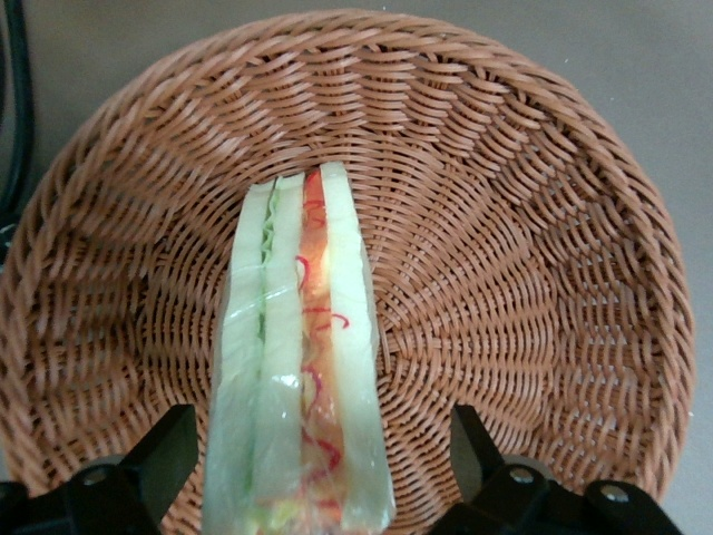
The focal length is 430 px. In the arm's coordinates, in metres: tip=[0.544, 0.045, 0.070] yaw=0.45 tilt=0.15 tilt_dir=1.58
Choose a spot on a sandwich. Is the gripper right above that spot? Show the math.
Sandwich: at (302, 378)
Going straight down, the gripper lands at: (327, 411)
Offset right in the picture ≈ -0.007 m
Offset up in the picture ≈ 0.022 m
Picture right, in the arm's axes = (cos(yaw), sin(yaw)) = (cos(0.45), sin(0.45)) = (0.900, 0.435)
Picture up, in the arm's axes = (-sin(yaw), cos(yaw)) = (-0.435, 0.900)
Move = offset right × picture right + offset up × picture up = -0.007 × (0.900, 0.435) + 0.022 × (-0.435, 0.900) = (-0.016, 0.017) m
Goal = tip + move = (0.544, 0.045) + (-0.016, 0.017) = (0.528, 0.062) m
Distance to move = √((-0.016)² + 0.017²) = 0.023 m
Lined up (within 0.02 m)? 0.023 ≥ 0.02, so no
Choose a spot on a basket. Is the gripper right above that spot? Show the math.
Basket: at (513, 223)
Going straight down, the gripper lands at: (327, 411)
Offset right in the picture ≈ 0.095 m
Offset up in the picture ≈ 0.075 m
Picture right, in the arm's axes = (cos(yaw), sin(yaw)) = (cos(0.45), sin(0.45)) = (0.900, 0.435)
Picture up, in the arm's axes = (-sin(yaw), cos(yaw)) = (-0.435, 0.900)
Move = offset right × picture right + offset up × picture up = 0.095 × (0.900, 0.435) + 0.075 × (-0.435, 0.900) = (0.053, 0.109) m
Goal = tip + move = (0.544, 0.045) + (0.053, 0.109) = (0.597, 0.154) m
Distance to move = √(0.053² + 0.109²) = 0.121 m
Lined up (within 0.02 m)? 0.121 ≥ 0.02, so no
